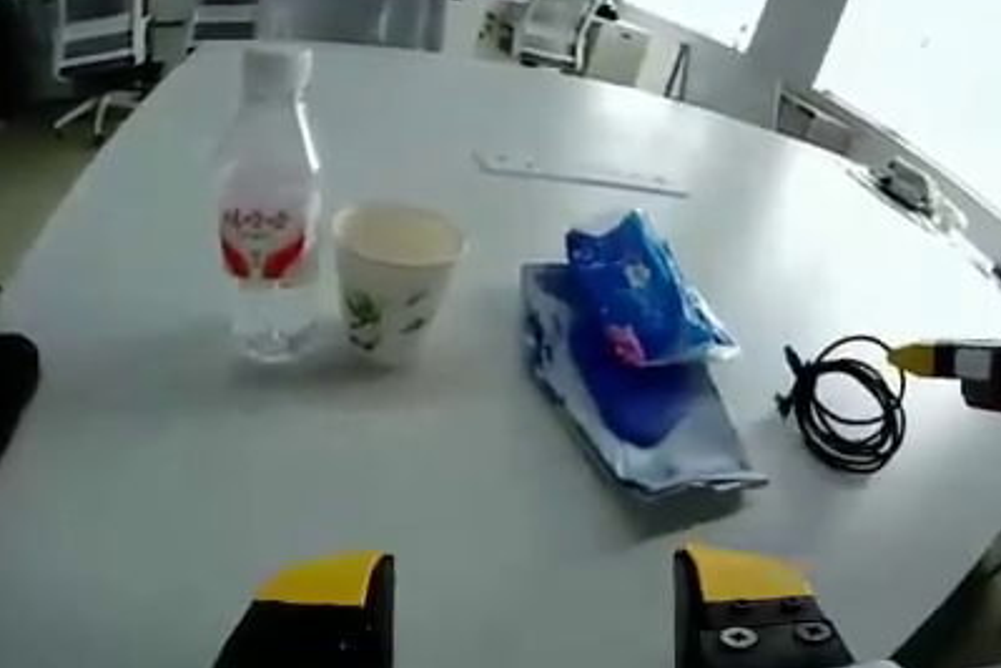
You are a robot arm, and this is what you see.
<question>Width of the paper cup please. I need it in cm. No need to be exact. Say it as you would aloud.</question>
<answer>Six centimetres</answer>
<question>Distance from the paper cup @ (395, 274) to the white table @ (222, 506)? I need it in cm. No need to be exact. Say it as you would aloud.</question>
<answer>Fourteen centimetres</answer>
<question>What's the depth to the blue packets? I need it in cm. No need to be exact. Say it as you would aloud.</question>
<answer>Thirty-five centimetres</answer>
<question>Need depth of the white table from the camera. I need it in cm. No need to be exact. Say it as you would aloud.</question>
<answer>Twenty-one centimetres</answer>
